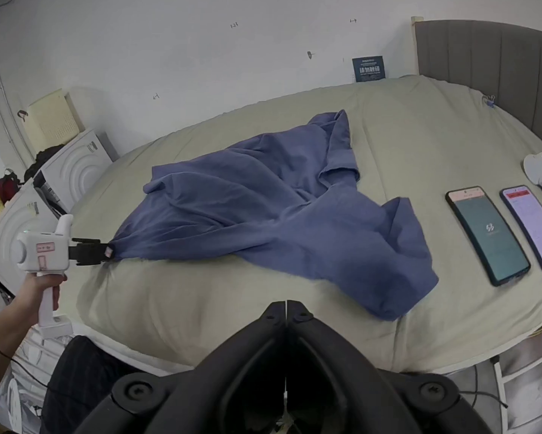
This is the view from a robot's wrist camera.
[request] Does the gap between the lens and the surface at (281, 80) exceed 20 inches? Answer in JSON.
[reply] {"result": true}
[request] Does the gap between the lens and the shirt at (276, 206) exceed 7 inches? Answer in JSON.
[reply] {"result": true}
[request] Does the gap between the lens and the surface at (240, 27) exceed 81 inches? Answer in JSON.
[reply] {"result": false}
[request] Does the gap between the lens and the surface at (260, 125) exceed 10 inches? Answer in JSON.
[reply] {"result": true}
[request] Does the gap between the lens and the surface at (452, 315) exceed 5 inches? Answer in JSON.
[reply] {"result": true}
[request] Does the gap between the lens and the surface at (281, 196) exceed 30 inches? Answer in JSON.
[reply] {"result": false}
